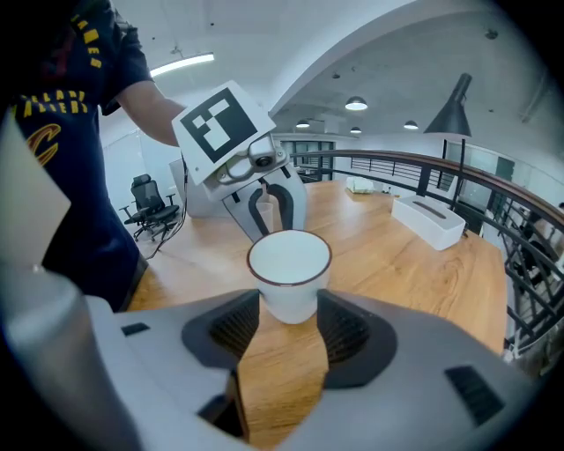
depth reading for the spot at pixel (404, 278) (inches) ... 7.4
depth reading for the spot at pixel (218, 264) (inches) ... 10.4
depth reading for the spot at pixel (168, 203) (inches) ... 104.3
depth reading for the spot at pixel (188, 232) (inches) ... 15.8
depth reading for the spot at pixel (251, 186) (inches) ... 5.9
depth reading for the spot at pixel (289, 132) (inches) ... 204.2
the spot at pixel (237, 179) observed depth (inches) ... 5.4
